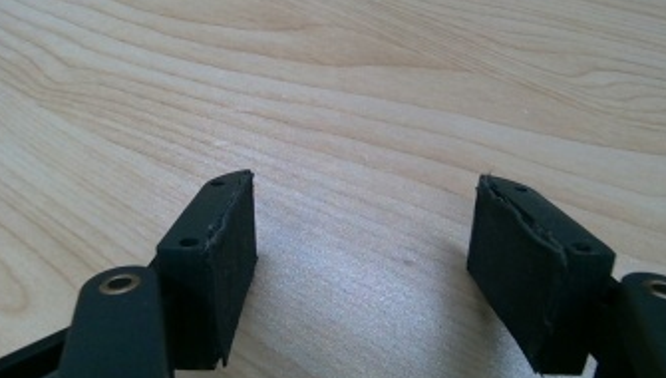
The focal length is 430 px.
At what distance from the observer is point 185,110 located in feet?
0.450

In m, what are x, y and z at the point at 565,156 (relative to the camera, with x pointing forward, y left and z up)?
(0.129, -0.070, 0.010)

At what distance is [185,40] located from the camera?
0.158 m

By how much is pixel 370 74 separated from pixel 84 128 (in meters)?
0.093

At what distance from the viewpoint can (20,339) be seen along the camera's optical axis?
0.309 ft

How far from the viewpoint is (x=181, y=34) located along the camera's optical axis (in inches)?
6.30

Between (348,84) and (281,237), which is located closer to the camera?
(281,237)

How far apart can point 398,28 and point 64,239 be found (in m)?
0.132

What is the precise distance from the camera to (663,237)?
0.113 meters

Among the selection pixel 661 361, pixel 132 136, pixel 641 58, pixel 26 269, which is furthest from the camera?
pixel 641 58

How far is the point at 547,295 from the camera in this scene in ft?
0.226

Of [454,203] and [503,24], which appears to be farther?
[503,24]

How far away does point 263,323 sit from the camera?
0.321 feet

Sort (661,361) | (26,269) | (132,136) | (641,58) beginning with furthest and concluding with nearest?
(641,58) → (132,136) → (26,269) → (661,361)

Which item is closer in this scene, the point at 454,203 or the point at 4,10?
the point at 454,203

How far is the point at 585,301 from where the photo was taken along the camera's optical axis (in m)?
0.067

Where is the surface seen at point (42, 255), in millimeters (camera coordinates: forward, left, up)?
(106, 72, -17)

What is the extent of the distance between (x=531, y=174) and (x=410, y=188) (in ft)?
0.119

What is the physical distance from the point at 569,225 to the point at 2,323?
0.119 metres

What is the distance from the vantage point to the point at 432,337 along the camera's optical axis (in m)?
0.097

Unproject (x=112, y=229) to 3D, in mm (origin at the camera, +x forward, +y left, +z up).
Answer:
(111, 57, -11)

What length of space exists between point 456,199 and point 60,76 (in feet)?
0.445

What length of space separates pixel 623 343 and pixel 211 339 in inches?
2.42
